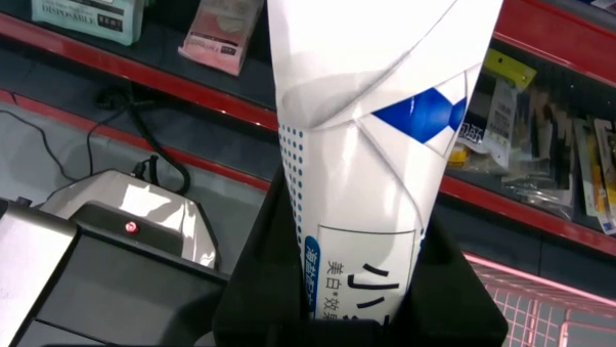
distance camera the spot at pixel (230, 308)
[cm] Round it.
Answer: The distance between the camera and the spot at pixel (230, 308) comes out to 7 centimetres.
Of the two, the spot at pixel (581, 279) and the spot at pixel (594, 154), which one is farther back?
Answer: Measured from the camera, the farther of the spot at pixel (581, 279) and the spot at pixel (594, 154) is the spot at pixel (581, 279).
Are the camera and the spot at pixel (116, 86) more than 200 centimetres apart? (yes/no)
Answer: no
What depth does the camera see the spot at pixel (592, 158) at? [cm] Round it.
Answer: The depth of the spot at pixel (592, 158) is 75 centimetres.
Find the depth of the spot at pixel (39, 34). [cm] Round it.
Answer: As far as I can tell, the spot at pixel (39, 34) is 65 centimetres from the camera.
